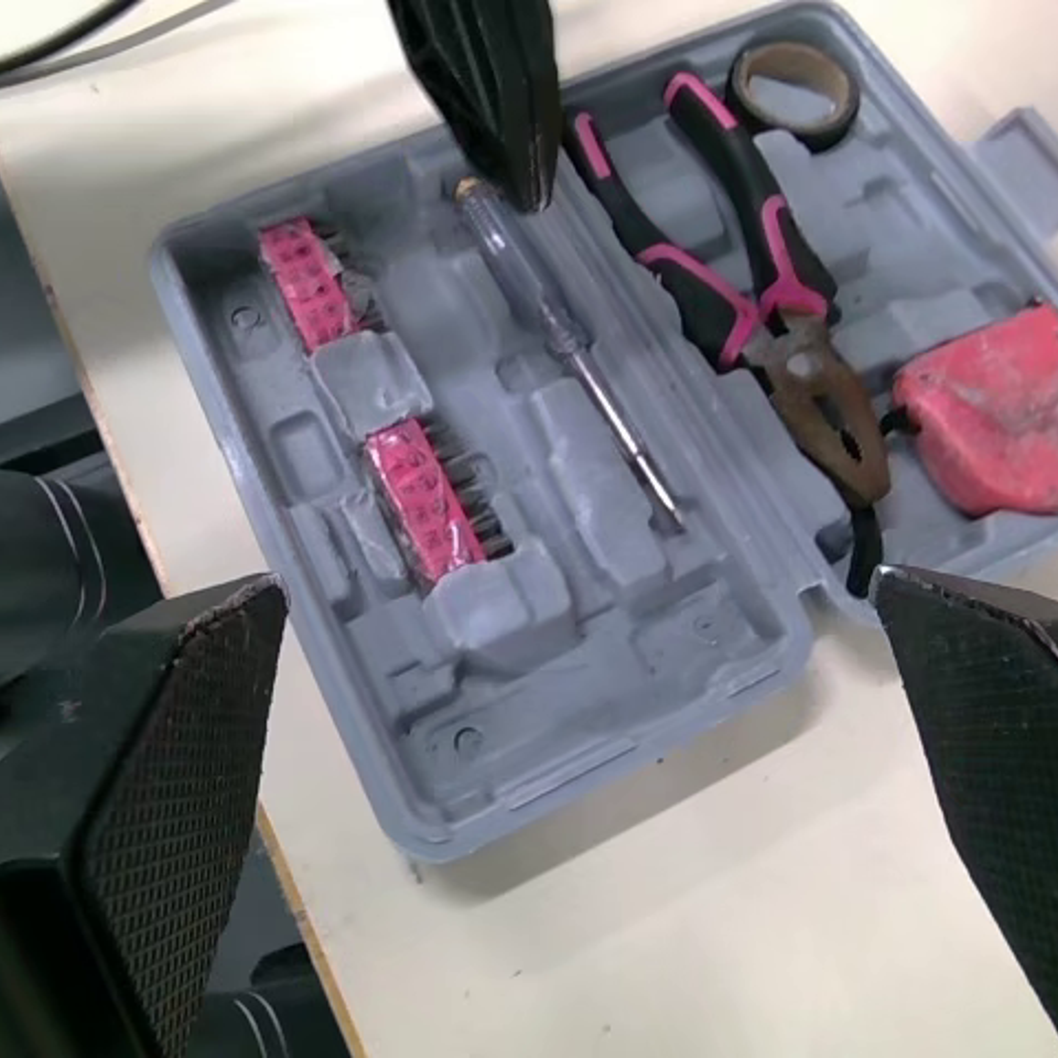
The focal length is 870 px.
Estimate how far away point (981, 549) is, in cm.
23.2
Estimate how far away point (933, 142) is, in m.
0.280
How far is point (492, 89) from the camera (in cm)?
18.4
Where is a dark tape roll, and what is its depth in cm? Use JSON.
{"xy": [781, 60], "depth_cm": 29.5}
